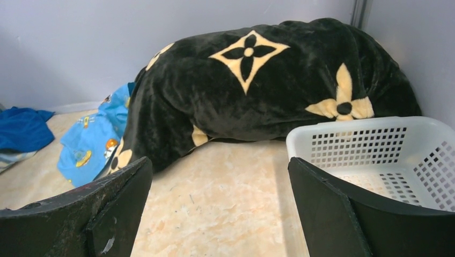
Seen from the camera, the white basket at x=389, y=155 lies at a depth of 43.1 cm.
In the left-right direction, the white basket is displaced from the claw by 30.8 cm right.
